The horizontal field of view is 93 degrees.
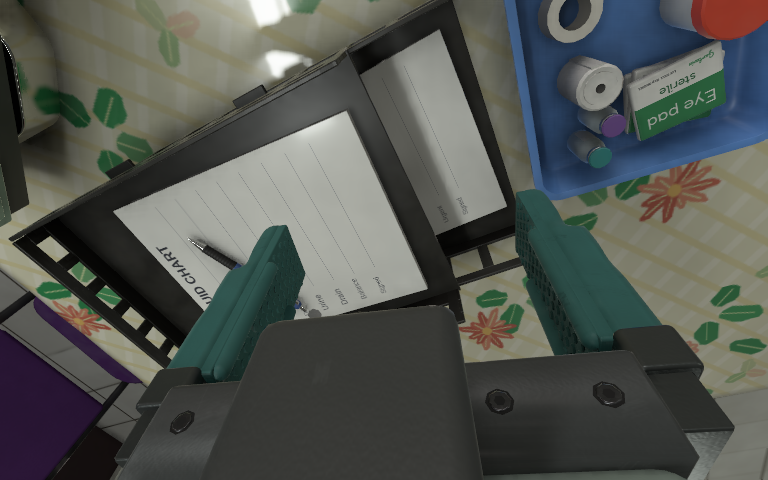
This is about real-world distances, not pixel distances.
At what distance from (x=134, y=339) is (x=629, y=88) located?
55.4 centimetres

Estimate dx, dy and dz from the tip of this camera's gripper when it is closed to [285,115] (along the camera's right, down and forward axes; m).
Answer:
(-0.089, -0.101, 0.144)

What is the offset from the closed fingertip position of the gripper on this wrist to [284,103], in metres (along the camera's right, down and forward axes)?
(-0.089, -0.109, 0.139)

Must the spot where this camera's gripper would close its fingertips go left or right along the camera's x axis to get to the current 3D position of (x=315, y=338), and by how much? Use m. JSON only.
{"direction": "left", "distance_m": 0.018}

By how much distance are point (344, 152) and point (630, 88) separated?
0.266 m

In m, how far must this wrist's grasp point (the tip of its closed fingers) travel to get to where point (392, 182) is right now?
0.181

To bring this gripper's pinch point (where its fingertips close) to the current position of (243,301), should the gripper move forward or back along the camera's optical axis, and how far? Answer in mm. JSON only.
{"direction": "back", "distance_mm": 41}

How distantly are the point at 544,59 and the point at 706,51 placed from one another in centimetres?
13.0

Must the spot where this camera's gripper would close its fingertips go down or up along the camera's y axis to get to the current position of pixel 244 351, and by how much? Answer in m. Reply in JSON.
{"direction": "down", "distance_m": 0.036}

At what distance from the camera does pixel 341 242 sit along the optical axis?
1.183 feet

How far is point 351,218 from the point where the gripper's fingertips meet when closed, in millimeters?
192

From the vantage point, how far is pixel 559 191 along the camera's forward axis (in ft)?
1.228

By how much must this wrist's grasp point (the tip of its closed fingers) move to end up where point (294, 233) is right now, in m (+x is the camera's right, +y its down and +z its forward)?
(-0.095, -0.005, 0.198)

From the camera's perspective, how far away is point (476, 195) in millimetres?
414

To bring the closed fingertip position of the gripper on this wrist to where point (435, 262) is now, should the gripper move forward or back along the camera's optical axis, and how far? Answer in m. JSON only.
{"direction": "forward", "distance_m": 0.222}

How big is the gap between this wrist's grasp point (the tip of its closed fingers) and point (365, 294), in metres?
0.248

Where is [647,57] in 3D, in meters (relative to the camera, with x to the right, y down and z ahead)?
(0.245, -0.170, 0.340)

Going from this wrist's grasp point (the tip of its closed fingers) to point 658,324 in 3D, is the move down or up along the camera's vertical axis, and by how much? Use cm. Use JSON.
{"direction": "down", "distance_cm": 2.1}

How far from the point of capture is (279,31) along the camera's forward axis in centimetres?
34.1

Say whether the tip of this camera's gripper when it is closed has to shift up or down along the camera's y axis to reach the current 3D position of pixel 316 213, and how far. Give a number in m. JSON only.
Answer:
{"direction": "up", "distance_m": 0.023}
